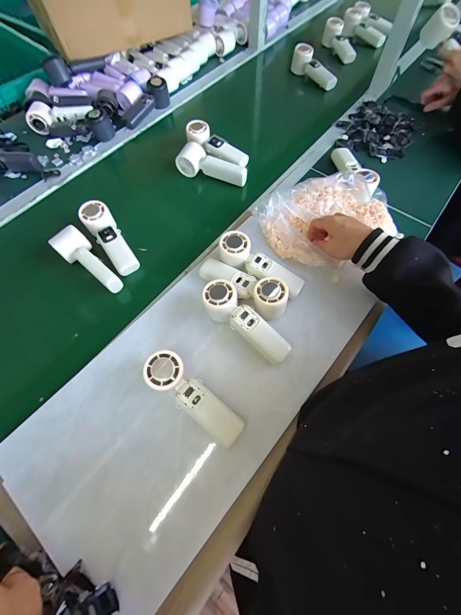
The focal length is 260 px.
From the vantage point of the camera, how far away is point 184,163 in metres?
0.608

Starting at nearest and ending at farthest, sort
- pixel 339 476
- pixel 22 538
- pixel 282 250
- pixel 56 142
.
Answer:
pixel 339 476 → pixel 22 538 → pixel 282 250 → pixel 56 142

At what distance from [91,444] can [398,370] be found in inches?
15.95

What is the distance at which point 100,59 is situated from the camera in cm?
77.2

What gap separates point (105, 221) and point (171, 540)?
53.7 centimetres

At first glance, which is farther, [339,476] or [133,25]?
[133,25]

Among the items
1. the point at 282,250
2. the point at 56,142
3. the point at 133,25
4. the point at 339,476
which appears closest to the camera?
the point at 339,476

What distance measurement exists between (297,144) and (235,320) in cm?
141.0

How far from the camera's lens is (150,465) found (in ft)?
1.197

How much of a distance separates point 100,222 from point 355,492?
0.568 m

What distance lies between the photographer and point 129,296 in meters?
0.539

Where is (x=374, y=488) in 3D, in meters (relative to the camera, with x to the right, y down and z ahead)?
(0.097, 0.122, 0.178)

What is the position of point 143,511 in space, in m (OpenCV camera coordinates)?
(-0.113, 0.265, 0.344)

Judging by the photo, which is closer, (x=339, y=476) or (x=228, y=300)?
(x=339, y=476)

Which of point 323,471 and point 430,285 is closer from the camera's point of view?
point 323,471

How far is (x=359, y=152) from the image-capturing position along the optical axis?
0.648 metres

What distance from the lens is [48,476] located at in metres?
0.360

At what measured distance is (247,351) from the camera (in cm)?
43.7

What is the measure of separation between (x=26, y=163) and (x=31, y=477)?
664mm

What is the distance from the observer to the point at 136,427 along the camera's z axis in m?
0.386

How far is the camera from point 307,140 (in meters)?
1.373

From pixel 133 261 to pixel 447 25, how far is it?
0.870 meters

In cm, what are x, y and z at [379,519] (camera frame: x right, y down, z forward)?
(9.3, 13.2, 16.4)
